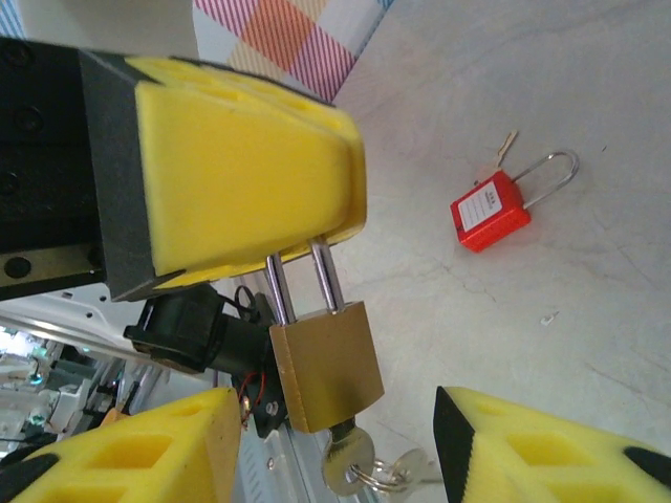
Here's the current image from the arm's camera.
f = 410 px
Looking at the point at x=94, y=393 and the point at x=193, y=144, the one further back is the point at x=94, y=393.
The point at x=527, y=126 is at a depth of 30.6 centimeters.
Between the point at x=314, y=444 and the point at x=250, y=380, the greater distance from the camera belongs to the point at x=250, y=380.
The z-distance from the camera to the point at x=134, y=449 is 7.1 centimeters.
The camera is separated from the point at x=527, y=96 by 31.7 centimeters.
